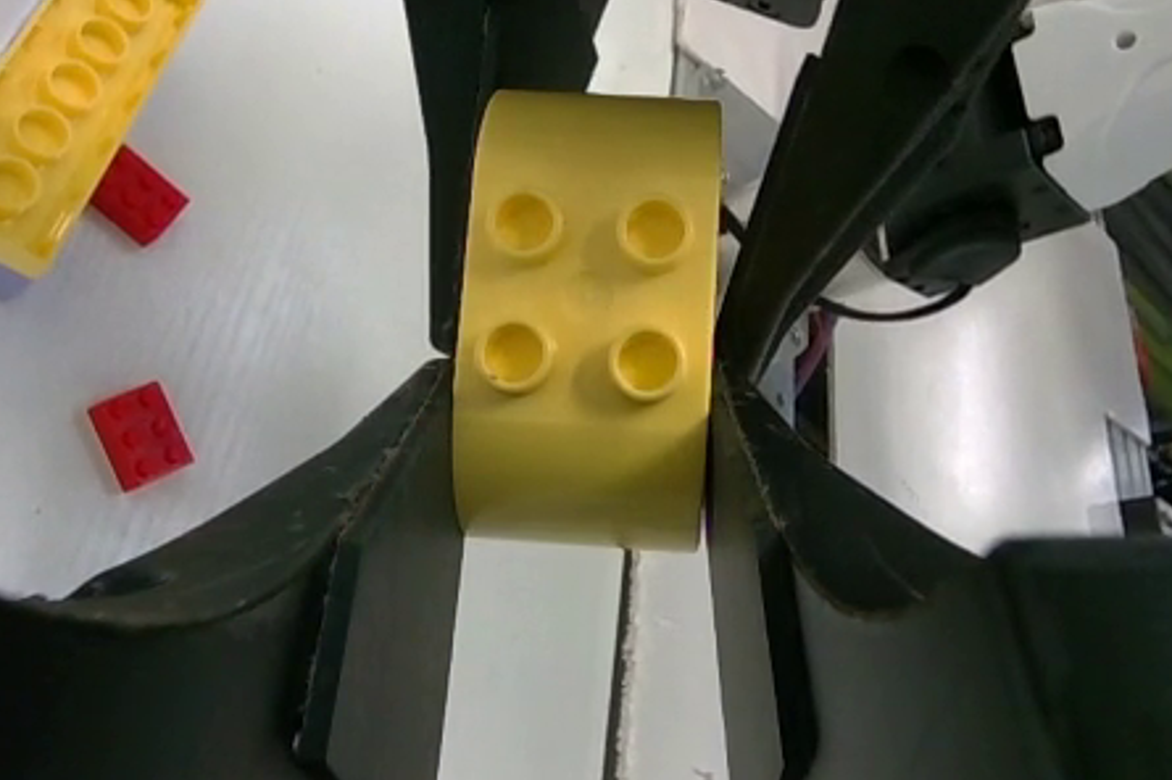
- If the yellow brick at pixel (596, 204) and the tiny red brick at pixel (138, 433) were each laid flat in a case, which would need the longer case, the yellow brick at pixel (596, 204) or the tiny red brick at pixel (138, 433)?
A) the yellow brick B) the tiny red brick
- A
- For a loop over y counting down from height-1 in top-left-origin pixel coordinates, which is reached first, the yellow brick at pixel (596, 204) or the tiny red brick at pixel (138, 433)?
A) the tiny red brick B) the yellow brick
- A
- When carrying the yellow brick at pixel (596, 204) past obstacles, does the arm need more clearance than with the tiny red brick at pixel (138, 433)?
A) yes B) no
- A
- For the tiny red brick at pixel (138, 433) to be kept by the crop, which half of the frame should be trimmed off, left or right?
A) right B) left
- A
